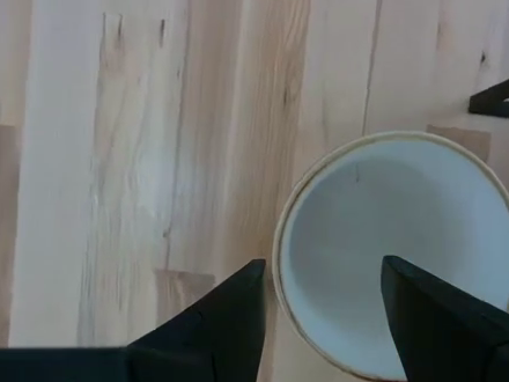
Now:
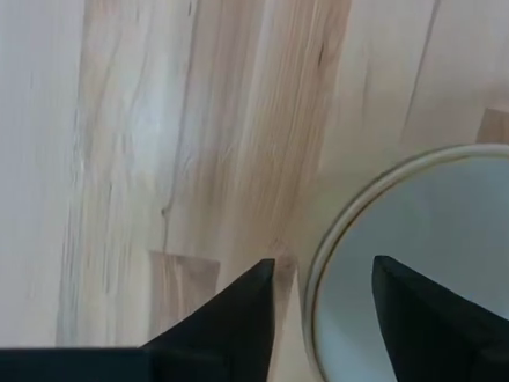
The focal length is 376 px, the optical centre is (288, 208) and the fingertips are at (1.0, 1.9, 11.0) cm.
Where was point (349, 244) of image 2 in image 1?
[299, 226]
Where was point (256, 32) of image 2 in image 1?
[231, 85]
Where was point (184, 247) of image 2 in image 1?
[183, 264]
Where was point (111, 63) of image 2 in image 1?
[119, 118]
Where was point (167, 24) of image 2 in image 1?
[161, 85]
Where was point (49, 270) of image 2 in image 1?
[70, 289]
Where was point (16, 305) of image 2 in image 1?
[43, 320]
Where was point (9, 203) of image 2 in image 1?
[38, 236]
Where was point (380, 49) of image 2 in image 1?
[331, 88]
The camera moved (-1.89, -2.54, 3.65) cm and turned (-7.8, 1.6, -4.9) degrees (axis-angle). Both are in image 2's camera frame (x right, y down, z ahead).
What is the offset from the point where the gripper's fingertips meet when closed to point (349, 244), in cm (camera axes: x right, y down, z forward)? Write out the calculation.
Same point in image 1: (299, 226)
Lens distortion: small
With the camera's turn undone = (299, 226) rotated by (7.8, -1.6, 4.9) degrees = (289, 175)
Parallax in y = 175 - 244 = -69 px
Pixels from centre = 175 - 208 = -33 px
Depth = (focal length · move down - pixels from centre · move ahead) / parallax = (376 · (-2.54) - (-33) · 3.65) / (-69) = (-955.04 - (-120.45)) / (-69) = -834.59 / (-69) = 12.1 cm
Right of the camera = (x - centre x) · depth / focal length = (349 - 288) · 12.1 / 376 = 2.0 cm
Down from the camera = (y - centre y) · depth / focal length = (244 - 208) · 12.1 / 376 = 1.2 cm
From the fingertips = (right, down, depth) - fingertips = (2.0, 1.2, 12.1) - (1.0, 1.9, 11.0) = (1.0, -0.7, 1.1) cm
Between the fingers? maybe
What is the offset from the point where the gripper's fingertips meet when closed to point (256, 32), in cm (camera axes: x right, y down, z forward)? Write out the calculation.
Same point in image 1: (231, 85)
Lens distortion: small
With the camera's turn undone = (231, 85) rotated by (7.8, -1.6, 4.9) degrees = (230, 19)
Parallax in x = 230 - 256 = -26 px
Pixels from centre = 230 - 288 = -58 px
Depth = (focal length · move right - pixels from centre · move ahead) / parallax = (376 · (-1.89) - (-58) · 3.65) / (-26) = (-710.64 - (-211.7)) / (-26) = -498.94 / (-26) = 19.2 cm
Right of the camera = (x - centre x) · depth / focal length = (256 - 288) · 19.2 / 376 = -1.6 cm
Down from the camera = (y - centre y) · depth / focal length = (32 - 208) · 19.2 / 376 = -9.0 cm
From the fingertips = (right, down, depth) - fingertips = (-1.6, -9.0, 19.2) - (1.0, 1.9, 11.0) = (-2.6, -10.9, 8.2) cm
Between the fingers? no
